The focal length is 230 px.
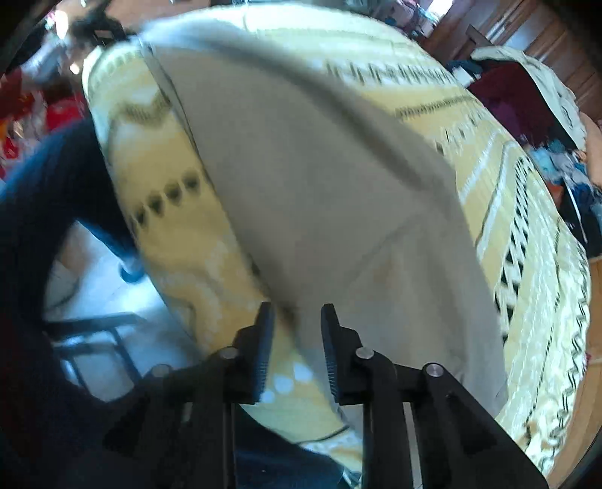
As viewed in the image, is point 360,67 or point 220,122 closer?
point 220,122

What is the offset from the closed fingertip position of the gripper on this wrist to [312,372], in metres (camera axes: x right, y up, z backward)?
(0.009, -0.068, -0.049)

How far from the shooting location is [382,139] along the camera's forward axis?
242mm

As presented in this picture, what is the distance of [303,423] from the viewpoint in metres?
0.168

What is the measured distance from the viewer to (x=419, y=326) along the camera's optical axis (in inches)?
8.03

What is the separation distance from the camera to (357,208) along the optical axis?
0.213 m

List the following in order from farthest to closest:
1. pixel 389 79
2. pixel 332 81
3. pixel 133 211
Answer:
pixel 389 79 → pixel 332 81 → pixel 133 211

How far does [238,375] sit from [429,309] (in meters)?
0.215

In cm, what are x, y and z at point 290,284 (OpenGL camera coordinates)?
(-0.8, -2.8, -18.8)

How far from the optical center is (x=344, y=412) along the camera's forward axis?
173 millimetres

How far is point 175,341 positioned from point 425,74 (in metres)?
1.190

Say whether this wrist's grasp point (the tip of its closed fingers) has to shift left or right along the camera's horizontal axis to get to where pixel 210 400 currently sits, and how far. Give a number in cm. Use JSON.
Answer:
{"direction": "left", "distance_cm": 2.8}

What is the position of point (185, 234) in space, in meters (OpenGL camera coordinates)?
(-0.098, 0.014, -0.180)

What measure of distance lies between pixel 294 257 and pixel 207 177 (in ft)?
0.356

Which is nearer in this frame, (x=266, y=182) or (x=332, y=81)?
(x=266, y=182)

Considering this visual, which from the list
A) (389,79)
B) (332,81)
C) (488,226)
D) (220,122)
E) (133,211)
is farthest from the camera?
(389,79)

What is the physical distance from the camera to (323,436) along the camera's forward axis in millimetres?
169

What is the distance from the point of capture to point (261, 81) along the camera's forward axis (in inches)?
9.33

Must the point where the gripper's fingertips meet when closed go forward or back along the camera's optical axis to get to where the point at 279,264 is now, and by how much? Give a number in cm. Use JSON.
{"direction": "forward", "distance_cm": 5.8}

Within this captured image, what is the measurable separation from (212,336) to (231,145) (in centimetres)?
17.9

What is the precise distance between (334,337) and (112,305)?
0.817 meters

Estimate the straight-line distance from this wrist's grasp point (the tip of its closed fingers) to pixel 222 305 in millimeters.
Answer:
82

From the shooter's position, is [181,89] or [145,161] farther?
[181,89]

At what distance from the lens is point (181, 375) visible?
0.213ft

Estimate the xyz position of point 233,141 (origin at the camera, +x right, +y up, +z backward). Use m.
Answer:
(-0.066, 0.108, -0.205)

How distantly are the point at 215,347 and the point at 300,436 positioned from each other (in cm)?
12.0

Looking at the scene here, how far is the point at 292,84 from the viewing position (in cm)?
23.9
